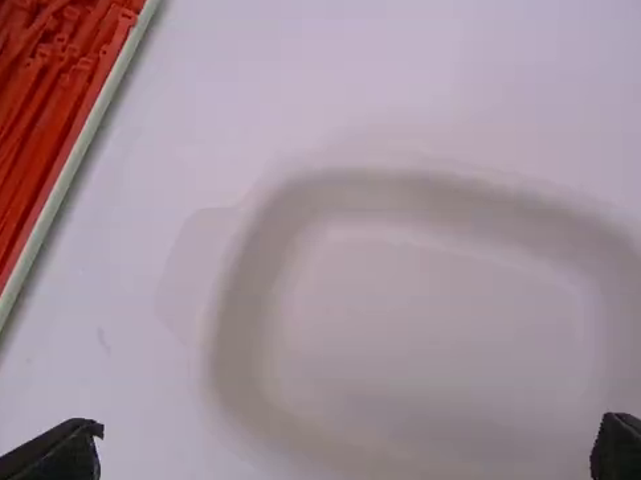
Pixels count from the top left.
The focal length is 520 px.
Would you say the spot at pixel <329, 196> lies more than 100 mm from where the camera is?
Yep

Would you say the white dish at <437, 329> lies more than 500 mm from where the camera is?
Nope

Would you say the table at <476, 39> lies more than 100 mm from where the camera is?
Yep

Would you say the spot at pixel <620, 339> lies more than 90 mm from where the camera is?
Yep

